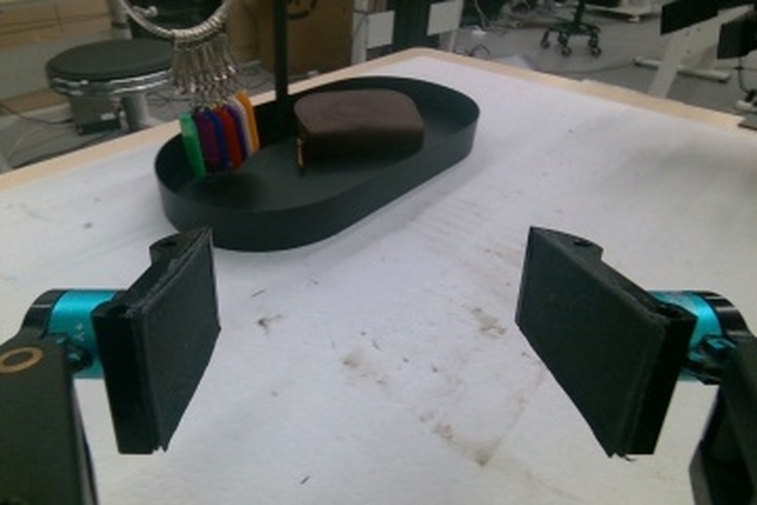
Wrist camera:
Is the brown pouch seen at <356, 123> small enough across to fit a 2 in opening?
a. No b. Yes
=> a
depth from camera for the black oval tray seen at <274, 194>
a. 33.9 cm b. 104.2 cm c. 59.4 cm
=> a
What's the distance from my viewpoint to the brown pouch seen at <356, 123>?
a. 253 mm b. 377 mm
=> b
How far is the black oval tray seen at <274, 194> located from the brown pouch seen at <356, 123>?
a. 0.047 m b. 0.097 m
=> b
